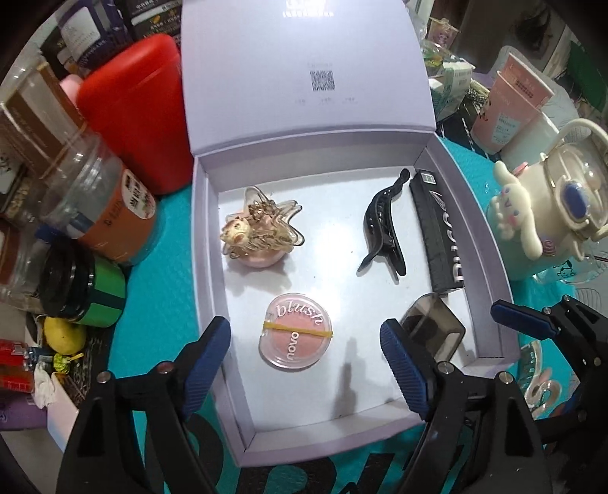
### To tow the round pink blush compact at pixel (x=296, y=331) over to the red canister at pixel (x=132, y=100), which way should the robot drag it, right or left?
Left.

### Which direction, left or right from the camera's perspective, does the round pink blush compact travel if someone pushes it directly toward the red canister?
Left.

